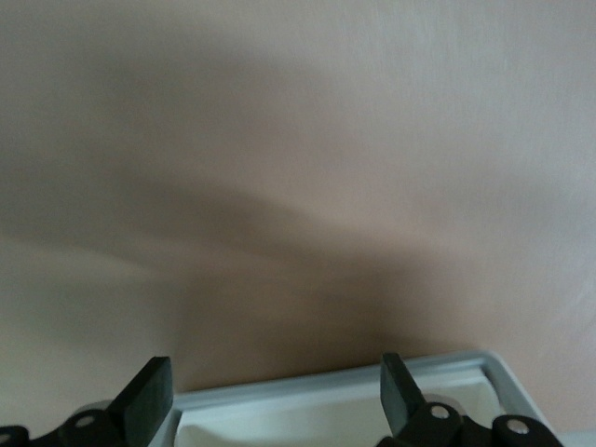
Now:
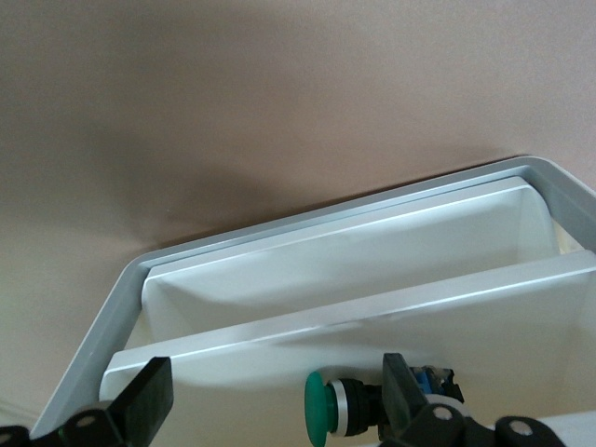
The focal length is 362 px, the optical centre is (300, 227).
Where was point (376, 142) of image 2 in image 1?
[376, 332]
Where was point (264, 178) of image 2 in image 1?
[286, 348]
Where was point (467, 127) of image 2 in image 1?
[442, 329]
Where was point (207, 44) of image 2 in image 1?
[265, 264]
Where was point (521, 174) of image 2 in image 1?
[479, 366]
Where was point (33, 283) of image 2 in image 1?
[60, 407]
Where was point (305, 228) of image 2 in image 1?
[315, 392]
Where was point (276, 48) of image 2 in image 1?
[314, 272]
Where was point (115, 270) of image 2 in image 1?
hidden
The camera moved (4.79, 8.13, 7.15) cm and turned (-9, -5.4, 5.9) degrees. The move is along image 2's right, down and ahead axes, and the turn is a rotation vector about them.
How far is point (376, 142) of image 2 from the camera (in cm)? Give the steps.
In image 1: (376, 332)
Lens distortion: small
With the camera's turn undone = (376, 332) rotated by (9, 5.4, -5.9) degrees = (417, 265)
Disparity in y = 265 − 142 = 123 px
Pixels from centre = 265 − 227 = 38 px
Depth = (focal length × move down − pixels from centre × move ahead) / disparity = (362 × 8.13 − 38 × 7.15) / 123 = (2943.06 − 271.7) / 123 = 2671.36 / 123 = 21.7 cm
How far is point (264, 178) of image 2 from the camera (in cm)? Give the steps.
In image 1: (286, 348)
Lens distortion: small
With the camera's turn undone = (286, 348) rotated by (9, 5.4, -5.9) degrees = (329, 287)
Disparity in y = 287 − 178 = 109 px
Pixels from centre = 287 − 227 = 60 px
Depth = (focal length × move down − pixels from centre × move ahead) / disparity = (362 × 8.13 − 60 × 7.15) / 109 = (2943.06 − 429) / 109 = 2514.06 / 109 = 23.1 cm
